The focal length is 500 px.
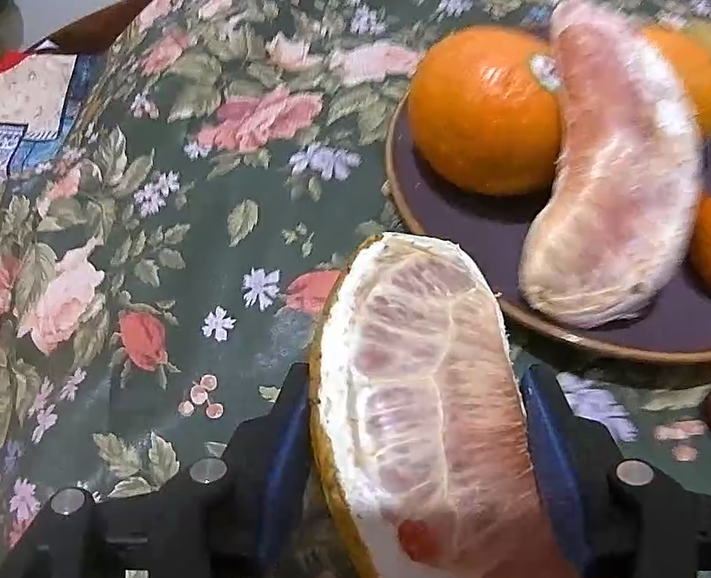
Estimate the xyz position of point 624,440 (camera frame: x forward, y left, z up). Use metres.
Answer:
(0.124, -0.076, -0.046)

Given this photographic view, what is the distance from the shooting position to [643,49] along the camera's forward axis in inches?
4.67

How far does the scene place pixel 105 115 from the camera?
36.4cm

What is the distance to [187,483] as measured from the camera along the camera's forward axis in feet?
0.26

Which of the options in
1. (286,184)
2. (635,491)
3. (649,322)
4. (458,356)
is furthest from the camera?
(286,184)

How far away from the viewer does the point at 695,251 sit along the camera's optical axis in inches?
5.19

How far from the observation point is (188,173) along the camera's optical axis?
20.8cm

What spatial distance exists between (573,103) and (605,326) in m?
0.07

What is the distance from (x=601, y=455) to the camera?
0.259ft

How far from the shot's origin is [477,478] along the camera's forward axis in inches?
3.71

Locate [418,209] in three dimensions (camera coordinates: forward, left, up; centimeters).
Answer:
(16.8, -2.1, 2.7)

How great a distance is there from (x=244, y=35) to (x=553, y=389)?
263mm

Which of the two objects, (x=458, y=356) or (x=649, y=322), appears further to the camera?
(x=649, y=322)

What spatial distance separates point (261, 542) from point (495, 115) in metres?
0.13

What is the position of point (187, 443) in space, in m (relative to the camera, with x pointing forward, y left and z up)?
(0.140, 0.052, -0.047)

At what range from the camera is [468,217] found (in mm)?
173

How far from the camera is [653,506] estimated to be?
6.3cm

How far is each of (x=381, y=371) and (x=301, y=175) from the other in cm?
10.8

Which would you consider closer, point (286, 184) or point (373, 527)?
point (373, 527)

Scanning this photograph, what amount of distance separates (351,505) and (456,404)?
32mm

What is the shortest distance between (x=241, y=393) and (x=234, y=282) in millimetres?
40

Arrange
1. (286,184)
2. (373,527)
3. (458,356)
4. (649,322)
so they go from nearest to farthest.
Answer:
(373,527), (458,356), (649,322), (286,184)
